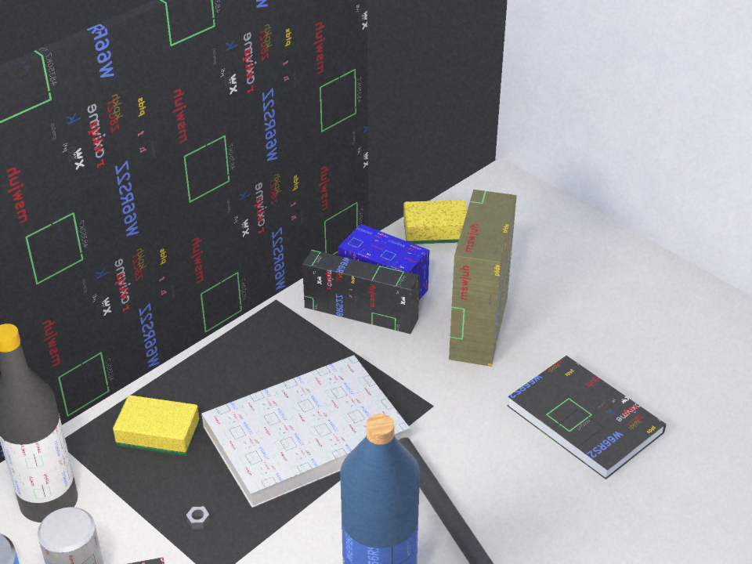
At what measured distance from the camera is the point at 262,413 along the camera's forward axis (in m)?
1.743

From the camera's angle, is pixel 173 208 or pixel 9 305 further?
pixel 173 208

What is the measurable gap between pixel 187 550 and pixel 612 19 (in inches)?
39.18

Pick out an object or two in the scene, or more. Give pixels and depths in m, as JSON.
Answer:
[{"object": "book", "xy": [298, 428], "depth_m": 1.722}, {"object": "nut", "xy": [196, 513], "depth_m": 1.640}]

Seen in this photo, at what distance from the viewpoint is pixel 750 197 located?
6.171 ft

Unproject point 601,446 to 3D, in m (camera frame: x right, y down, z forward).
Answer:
(0.303, 0.222, 1.711)

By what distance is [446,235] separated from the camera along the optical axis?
2.057 meters

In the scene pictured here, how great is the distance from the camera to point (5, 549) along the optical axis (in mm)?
1564

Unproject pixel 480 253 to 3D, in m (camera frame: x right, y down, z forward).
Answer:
(0.143, -0.039, 1.736)

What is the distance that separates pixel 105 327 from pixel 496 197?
2.682 feet

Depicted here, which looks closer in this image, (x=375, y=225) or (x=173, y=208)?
(x=173, y=208)

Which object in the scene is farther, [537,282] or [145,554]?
[537,282]

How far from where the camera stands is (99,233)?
7.056ft

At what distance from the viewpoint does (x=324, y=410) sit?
1747 mm

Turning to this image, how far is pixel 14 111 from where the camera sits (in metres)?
1.904

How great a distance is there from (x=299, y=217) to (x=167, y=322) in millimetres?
343

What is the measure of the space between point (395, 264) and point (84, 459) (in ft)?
1.744

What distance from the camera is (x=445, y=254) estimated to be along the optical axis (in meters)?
2.048
